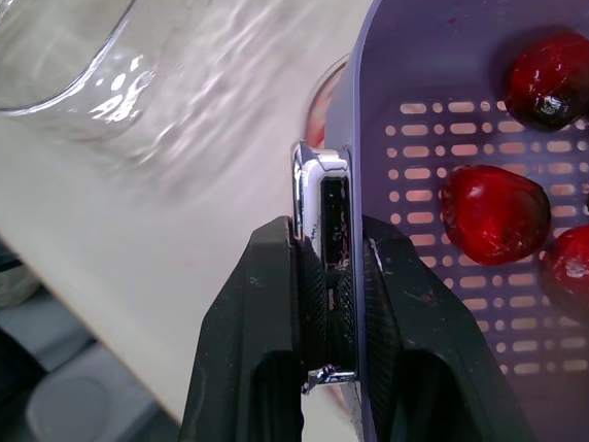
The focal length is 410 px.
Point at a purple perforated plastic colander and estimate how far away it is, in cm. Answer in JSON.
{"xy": [417, 111], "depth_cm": 14.5}
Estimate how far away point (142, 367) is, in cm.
22.1
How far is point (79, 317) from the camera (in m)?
0.227
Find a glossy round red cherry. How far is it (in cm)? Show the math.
Position in the image: (496, 212)
Edges: (495, 167), (495, 264)
Apparent size = 264 − 167 = 97 px
Real size ≈ 3.1 cm
Depth = focal length × real size / apparent size = 410 × 3.1 / 97 = 13.1 cm
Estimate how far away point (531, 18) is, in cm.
12.2
